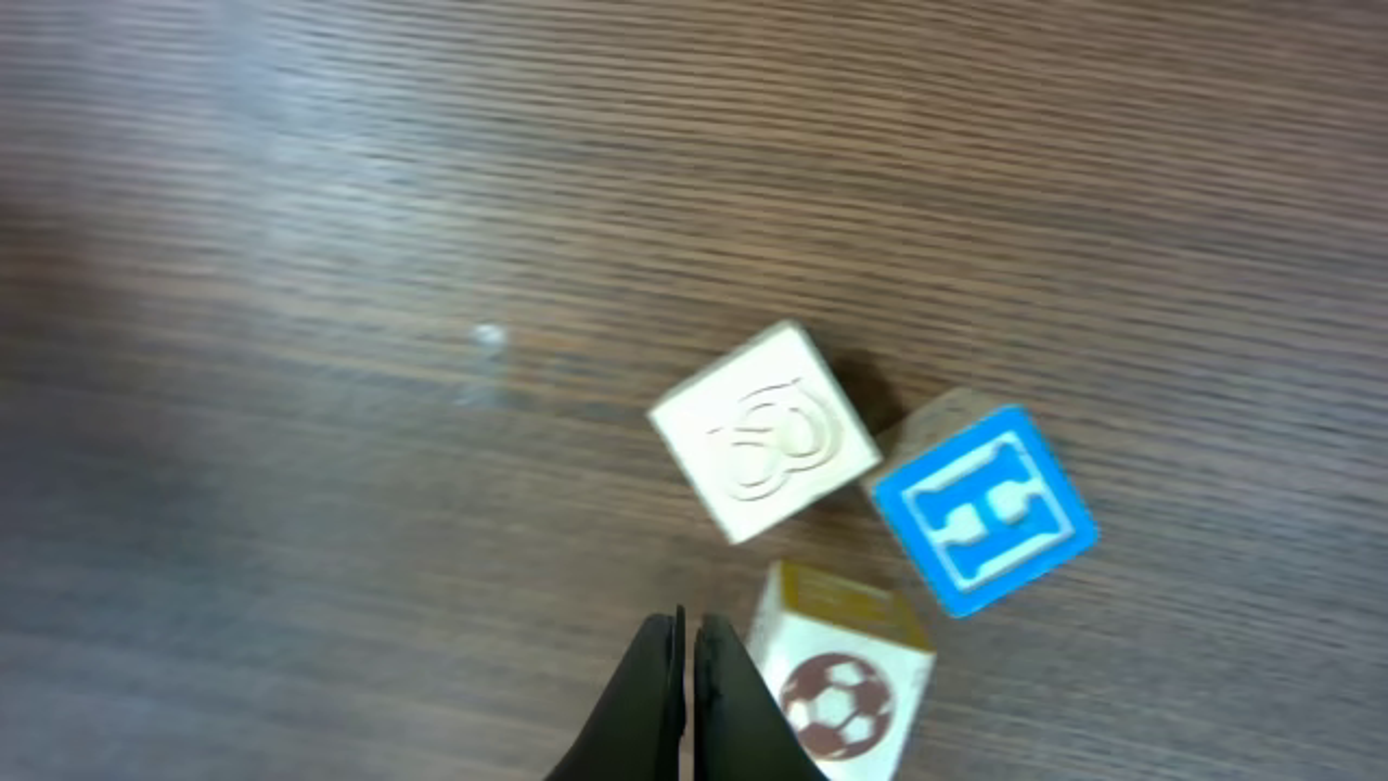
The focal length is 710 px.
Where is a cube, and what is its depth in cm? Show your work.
Location: (760, 424)
Opposite edges: (690, 479), (837, 387)
Span in the image = √((837 - 690)² + (479 - 387)²) = 173 px
Actual span ≈ 3.1 cm
Depth = focal length · actual span / span in the image = 710 · 3.1 / 173 = 12.7 cm
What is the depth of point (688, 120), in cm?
15.0
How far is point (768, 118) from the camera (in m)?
0.148
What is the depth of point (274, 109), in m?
0.156
